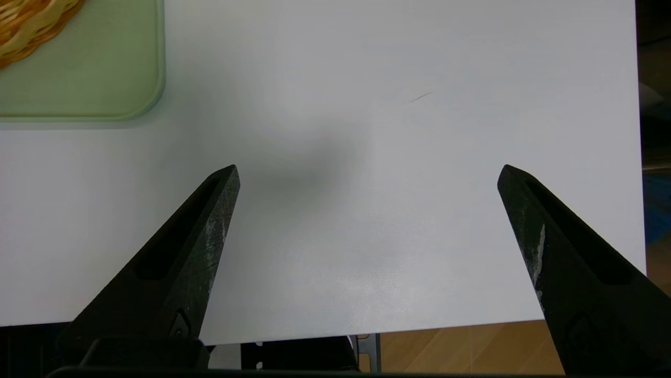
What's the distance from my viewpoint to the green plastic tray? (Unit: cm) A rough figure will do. 25
